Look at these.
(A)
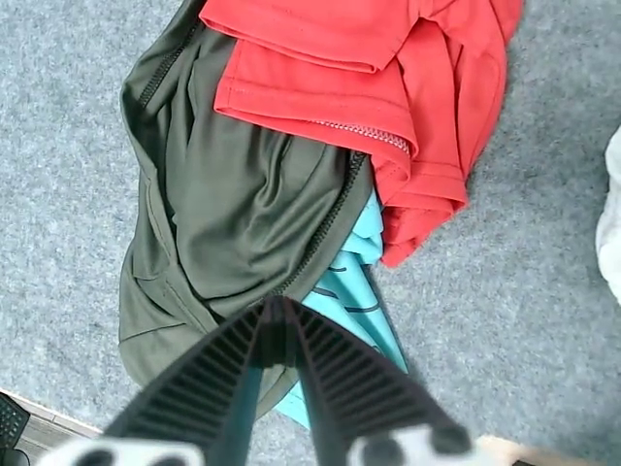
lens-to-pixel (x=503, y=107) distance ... 243 millimetres
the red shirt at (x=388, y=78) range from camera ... 221 millimetres
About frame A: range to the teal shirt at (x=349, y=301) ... 259 millimetres
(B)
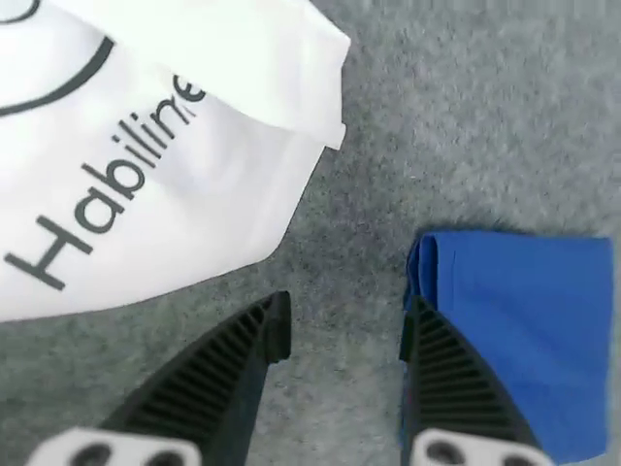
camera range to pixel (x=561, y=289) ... 277 millimetres
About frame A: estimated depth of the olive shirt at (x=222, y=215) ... 237 millimetres
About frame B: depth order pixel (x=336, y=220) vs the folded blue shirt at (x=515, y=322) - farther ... the folded blue shirt at (x=515, y=322)
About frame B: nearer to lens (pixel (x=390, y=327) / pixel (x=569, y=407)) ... pixel (x=390, y=327)
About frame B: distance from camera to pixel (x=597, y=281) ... 294 millimetres
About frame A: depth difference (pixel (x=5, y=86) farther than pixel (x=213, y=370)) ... 226 millimetres
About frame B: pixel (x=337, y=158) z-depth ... 216 millimetres
